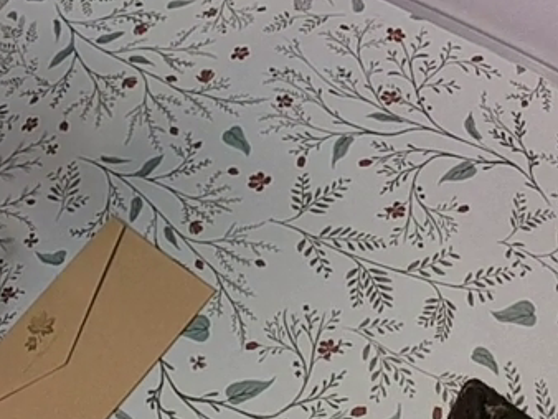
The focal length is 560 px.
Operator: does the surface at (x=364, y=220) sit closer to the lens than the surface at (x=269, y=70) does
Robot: yes
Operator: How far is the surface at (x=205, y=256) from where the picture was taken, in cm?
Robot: about 41.1 centimetres
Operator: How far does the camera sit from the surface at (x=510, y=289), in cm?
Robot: about 37.1 centimetres
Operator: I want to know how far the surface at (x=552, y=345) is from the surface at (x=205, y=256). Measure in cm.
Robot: about 25.5 centimetres
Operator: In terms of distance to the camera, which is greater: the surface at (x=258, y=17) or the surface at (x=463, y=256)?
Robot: the surface at (x=258, y=17)
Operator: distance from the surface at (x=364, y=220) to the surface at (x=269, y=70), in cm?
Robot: about 17.1 centimetres
